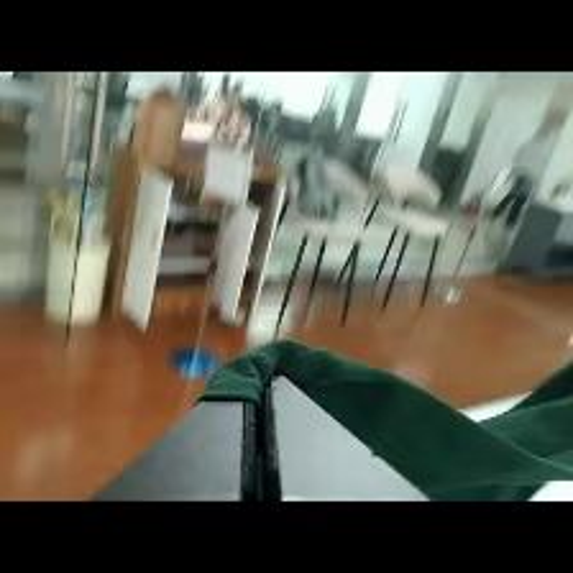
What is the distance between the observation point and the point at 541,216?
4.700 m

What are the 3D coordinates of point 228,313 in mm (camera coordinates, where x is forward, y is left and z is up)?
(3232, 199, -88)

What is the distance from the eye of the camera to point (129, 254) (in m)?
2.989

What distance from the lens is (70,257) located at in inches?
110.43

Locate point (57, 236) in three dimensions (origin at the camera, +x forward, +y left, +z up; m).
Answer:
(2.797, 0.953, 0.274)

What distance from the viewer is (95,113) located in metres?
2.717

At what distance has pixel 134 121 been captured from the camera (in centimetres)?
281.0

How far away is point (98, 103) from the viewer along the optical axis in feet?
8.879

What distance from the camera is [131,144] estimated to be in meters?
2.841

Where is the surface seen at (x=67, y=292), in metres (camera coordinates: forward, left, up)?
(2.853, 0.924, 0.018)

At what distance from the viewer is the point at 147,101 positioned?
279.0 centimetres

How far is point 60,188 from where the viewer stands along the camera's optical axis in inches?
111.49
